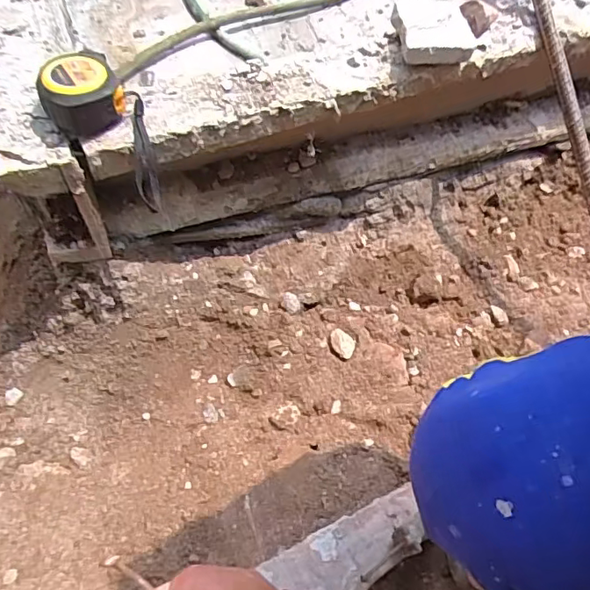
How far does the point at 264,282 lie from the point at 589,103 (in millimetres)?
592

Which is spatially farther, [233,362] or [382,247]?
[382,247]

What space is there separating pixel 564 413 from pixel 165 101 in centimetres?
49.1

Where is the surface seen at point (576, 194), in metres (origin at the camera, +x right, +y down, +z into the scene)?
(0.477, -0.171, 0.895)

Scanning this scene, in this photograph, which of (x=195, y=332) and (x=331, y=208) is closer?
(x=195, y=332)

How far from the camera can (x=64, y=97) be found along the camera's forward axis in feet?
1.60

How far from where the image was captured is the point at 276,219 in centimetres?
76.1

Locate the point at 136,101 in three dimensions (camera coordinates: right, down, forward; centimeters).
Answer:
(-16.2, -19.8, 53.9)

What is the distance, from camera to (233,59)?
96.7 centimetres

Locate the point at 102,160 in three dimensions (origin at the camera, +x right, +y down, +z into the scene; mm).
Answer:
(-194, -136, 531)

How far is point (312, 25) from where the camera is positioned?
1047mm

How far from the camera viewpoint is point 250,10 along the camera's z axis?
1.04 meters

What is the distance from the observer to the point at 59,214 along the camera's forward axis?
64.8 centimetres

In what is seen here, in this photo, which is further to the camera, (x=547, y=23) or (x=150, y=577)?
(x=547, y=23)

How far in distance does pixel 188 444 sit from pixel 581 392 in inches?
19.47

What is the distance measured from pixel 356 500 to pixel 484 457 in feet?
1.32

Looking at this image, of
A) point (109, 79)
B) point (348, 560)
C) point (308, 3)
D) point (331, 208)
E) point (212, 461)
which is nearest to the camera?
point (348, 560)

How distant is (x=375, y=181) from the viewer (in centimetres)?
77.7

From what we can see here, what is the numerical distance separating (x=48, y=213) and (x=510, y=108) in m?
0.68

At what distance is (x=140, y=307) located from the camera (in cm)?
67.3

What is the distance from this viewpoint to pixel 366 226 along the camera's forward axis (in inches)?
31.58

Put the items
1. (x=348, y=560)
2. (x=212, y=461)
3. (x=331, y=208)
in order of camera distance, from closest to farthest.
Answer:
(x=348, y=560)
(x=212, y=461)
(x=331, y=208)

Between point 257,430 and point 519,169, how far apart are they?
59.2 centimetres
